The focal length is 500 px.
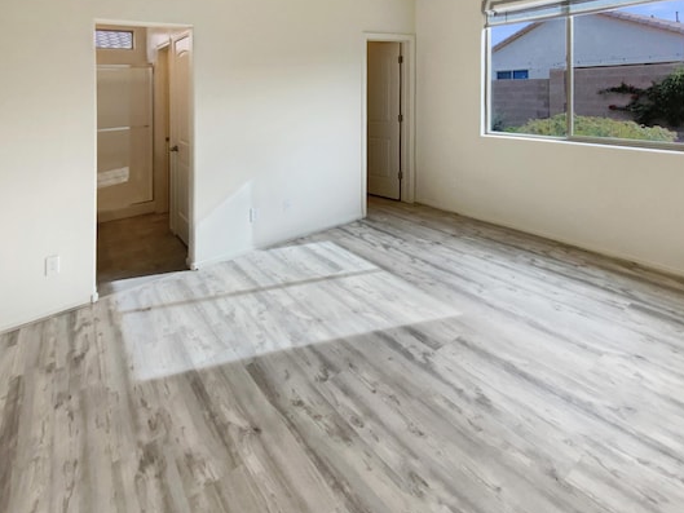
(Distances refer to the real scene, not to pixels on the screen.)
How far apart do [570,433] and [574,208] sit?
120 inches

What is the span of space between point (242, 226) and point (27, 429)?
9.07 ft

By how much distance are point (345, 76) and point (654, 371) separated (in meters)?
4.02

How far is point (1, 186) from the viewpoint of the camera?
317 cm

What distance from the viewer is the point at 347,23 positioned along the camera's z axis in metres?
5.21

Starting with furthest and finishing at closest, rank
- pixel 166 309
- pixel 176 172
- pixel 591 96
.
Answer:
pixel 176 172
pixel 591 96
pixel 166 309

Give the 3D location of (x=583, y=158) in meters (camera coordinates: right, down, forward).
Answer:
(2.20, -0.89, 4.47)

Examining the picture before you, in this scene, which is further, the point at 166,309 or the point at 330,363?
the point at 166,309

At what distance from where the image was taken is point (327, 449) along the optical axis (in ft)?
6.63

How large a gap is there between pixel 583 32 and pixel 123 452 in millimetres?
4803

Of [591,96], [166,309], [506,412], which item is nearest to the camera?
[506,412]

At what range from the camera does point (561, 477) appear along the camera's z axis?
184 centimetres

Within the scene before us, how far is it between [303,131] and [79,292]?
2570 mm

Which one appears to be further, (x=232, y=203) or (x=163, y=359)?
(x=232, y=203)

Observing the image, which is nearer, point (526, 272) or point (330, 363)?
point (330, 363)

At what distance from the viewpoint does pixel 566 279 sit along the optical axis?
3.88 meters

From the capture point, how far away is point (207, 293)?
3773 mm

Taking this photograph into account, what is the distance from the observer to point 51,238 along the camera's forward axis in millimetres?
3430

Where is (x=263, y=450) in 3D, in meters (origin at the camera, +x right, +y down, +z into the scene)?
(-0.32, 0.78, 2.02)

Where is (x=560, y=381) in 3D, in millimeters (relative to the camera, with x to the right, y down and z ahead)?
(1093, 627, 2482)

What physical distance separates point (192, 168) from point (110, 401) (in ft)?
7.97

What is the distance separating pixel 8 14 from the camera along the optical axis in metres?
3.12

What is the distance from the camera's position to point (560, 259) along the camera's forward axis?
172 inches
